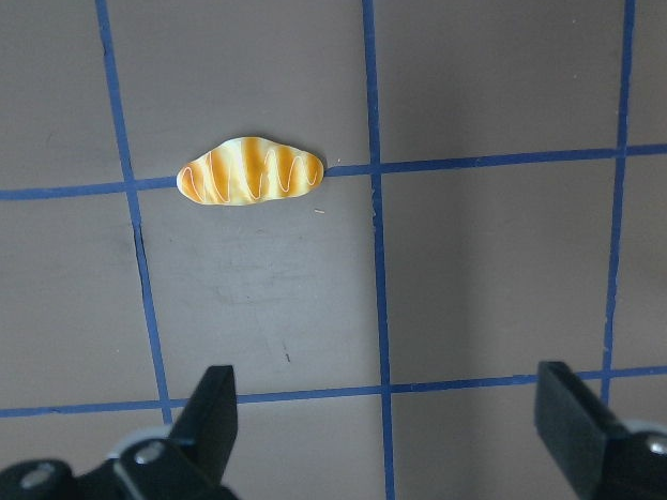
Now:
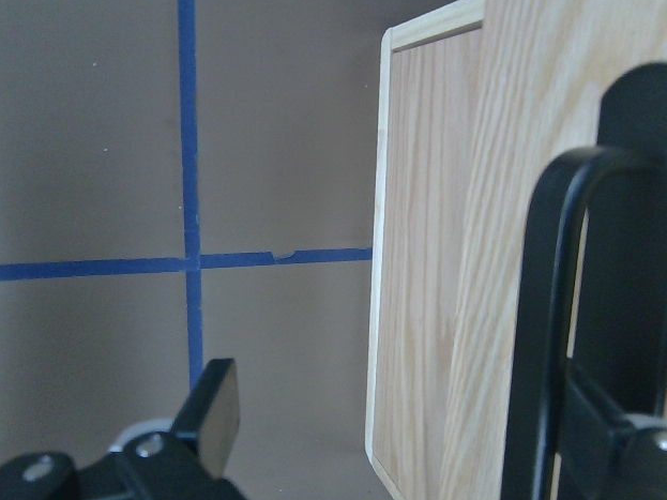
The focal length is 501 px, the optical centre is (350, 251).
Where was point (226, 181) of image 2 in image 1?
[648, 92]
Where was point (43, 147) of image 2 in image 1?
[539, 77]
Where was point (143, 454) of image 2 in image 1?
on the gripper
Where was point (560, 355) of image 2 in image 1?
moved
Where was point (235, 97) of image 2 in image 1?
[659, 31]
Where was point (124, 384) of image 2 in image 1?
[569, 238]
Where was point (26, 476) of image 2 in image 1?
on the gripper
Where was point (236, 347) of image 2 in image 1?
[644, 215]
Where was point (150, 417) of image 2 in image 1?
[583, 263]
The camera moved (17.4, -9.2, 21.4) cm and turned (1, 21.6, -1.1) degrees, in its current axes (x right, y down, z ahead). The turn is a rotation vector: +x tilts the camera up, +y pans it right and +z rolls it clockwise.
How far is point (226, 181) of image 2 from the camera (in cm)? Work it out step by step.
In image 1: (648, 92)
Lens distortion: small
Without the rotation = (648, 92) rotated by (-1, -21.6, 1.1) degrees = (432, 125)
Shift in x = 432 - 226 = 206 px
Pixels from centre = 432 - 350 = 82 px
Depth = (focal length * move right - pixels from centre * move ahead) / shift = (501 * 17.4 - 82 * 21.4) / 206 = (8717.4 - 1754.8) / 206 = 6962.6 / 206 = 33.8 cm
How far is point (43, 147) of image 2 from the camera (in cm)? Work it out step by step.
In image 1: (539, 77)
Lens distortion: small
Without the rotation = (539, 77) rotated by (-1, -21.6, 1.1) degrees = (344, 99)
Shift in x = 344 - 43 = 301 px
Pixels from centre = 344 - 350 = -6 px
Depth = (focal length * move right - pixels from centre * move ahead) / shift = (501 * 17.4 - (-6) * 21.4) / 301 = (8717.4 - (-128.4)) / 301 = 8845.8 / 301 = 29.4 cm
